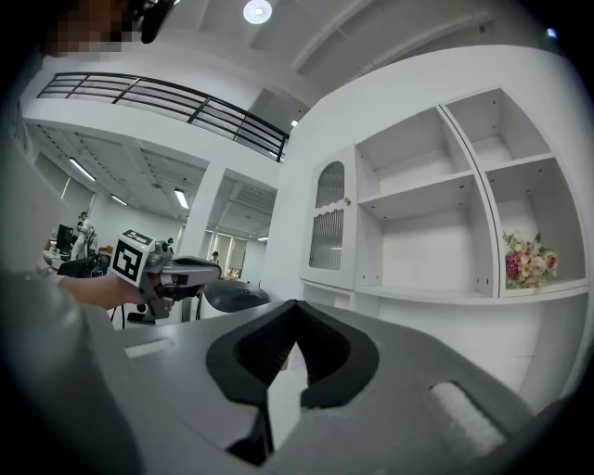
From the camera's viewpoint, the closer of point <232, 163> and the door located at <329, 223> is the door located at <329, 223>.
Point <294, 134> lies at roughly 1.92m from the camera.
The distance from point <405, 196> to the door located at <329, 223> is 0.31m.
